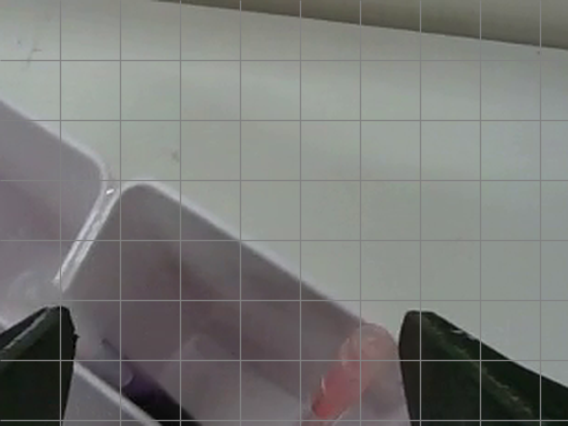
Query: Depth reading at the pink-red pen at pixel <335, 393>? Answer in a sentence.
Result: From the viewpoint of this photo, the pink-red pen at pixel <335, 393> is 20.6 cm away.
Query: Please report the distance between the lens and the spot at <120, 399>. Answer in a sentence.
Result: From the viewpoint of this photo, the spot at <120, 399> is 19.1 cm away.
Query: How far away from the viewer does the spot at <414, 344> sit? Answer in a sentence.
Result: Looking through the camera, the spot at <414, 344> is about 14.1 cm away.
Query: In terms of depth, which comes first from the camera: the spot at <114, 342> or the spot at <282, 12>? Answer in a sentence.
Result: Of the spot at <114, 342> and the spot at <282, 12>, the shallower in depth is the spot at <114, 342>.
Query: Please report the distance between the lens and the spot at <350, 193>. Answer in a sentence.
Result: The estimated depth of the spot at <350, 193> from the camera is 34.8 cm.
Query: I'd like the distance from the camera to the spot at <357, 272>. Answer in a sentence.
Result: Looking through the camera, the spot at <357, 272> is about 32.9 cm away.
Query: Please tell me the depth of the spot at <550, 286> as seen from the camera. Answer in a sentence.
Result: The estimated depth of the spot at <550, 286> from the camera is 32.6 cm.
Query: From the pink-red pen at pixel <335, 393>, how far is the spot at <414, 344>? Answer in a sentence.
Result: Between the pink-red pen at pixel <335, 393> and the spot at <414, 344>, the distance is 7.1 cm.
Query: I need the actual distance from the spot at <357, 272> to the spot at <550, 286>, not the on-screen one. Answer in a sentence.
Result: Measured point to point, the spot at <357, 272> and the spot at <550, 286> are 8.4 cm apart.
